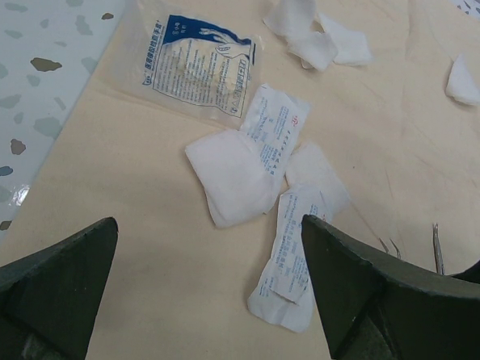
To set a cup down right next to the beige cloth near x=400, y=142, which side of the image should it go on, left or right?
Right.
As the camera sees it, are both 'the gripper isn't left of the white gauze packet near x=281, y=299' and 'the white gauze packet near x=281, y=299 isn't right of the gripper' true?
No.
